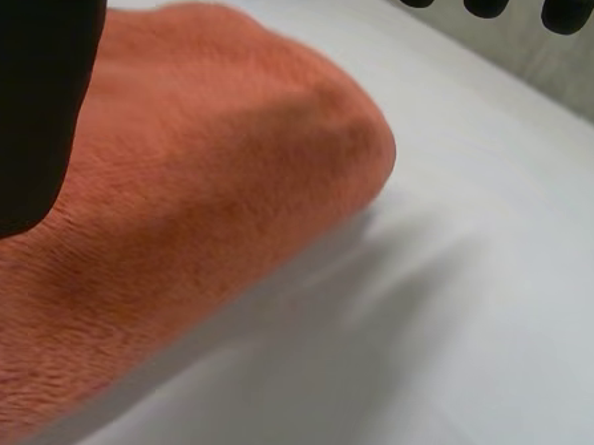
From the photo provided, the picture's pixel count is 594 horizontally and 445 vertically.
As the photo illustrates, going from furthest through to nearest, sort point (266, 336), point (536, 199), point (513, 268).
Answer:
1. point (536, 199)
2. point (513, 268)
3. point (266, 336)

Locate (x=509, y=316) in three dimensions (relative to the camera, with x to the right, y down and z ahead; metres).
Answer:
(0.102, 0.045, 0.249)

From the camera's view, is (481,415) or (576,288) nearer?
(481,415)

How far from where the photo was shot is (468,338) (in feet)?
0.747

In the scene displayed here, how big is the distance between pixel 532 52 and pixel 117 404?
0.645 metres

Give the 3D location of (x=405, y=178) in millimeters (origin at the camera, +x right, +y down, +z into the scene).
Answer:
(67, -27, 319)

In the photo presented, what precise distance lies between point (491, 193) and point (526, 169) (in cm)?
7.9

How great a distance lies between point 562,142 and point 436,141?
0.647 feet

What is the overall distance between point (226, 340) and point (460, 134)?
0.959ft

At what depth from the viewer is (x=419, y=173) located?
0.332 m

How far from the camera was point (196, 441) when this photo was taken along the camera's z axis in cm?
15.7

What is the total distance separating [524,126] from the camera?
490mm

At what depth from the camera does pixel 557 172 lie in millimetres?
424

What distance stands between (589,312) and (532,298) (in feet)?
0.120

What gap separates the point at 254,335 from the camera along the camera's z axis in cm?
19.2

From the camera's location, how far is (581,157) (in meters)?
0.479

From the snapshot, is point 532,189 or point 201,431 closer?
point 201,431

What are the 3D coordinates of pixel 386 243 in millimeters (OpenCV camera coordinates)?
(44, 10, 260)

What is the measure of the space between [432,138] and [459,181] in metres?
0.052

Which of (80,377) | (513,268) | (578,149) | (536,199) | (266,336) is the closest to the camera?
(80,377)

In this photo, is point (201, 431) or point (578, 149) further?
point (578, 149)

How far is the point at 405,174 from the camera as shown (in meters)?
0.324

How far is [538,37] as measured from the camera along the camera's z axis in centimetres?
62.1
